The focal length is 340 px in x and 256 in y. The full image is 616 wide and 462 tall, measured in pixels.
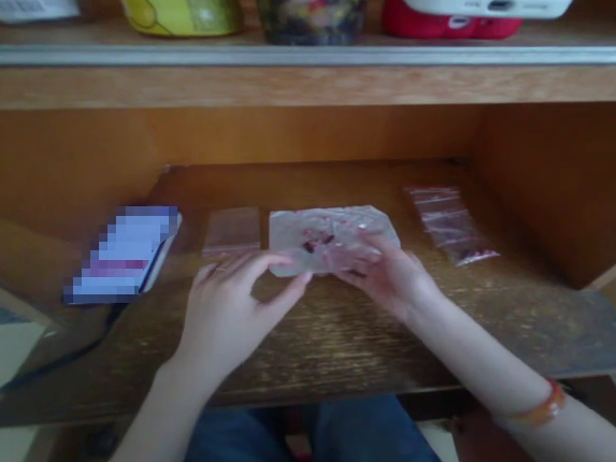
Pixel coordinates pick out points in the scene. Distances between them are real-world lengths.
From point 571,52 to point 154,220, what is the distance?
0.471 meters

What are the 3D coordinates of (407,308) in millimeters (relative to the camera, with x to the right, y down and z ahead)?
(90, 90, 324)

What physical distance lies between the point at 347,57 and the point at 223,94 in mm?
61

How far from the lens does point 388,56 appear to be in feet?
0.454

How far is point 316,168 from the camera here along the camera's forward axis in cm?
61.1

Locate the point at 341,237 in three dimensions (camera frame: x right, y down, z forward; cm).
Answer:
(4.7, 1.0, 47.6)

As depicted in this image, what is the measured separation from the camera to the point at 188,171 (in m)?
0.619

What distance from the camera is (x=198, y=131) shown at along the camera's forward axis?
543 millimetres

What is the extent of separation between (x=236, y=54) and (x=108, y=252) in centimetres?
39.3

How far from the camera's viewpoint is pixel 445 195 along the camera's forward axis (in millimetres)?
497

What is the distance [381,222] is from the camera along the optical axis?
496mm

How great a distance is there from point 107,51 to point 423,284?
311mm

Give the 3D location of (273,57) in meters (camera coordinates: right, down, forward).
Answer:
(-0.016, -0.102, 0.138)

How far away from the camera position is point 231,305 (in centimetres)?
28.4

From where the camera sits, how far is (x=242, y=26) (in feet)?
0.604

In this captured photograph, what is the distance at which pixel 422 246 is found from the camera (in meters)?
0.462

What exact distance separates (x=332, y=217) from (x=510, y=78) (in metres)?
0.377

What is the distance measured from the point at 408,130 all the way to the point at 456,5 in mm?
460
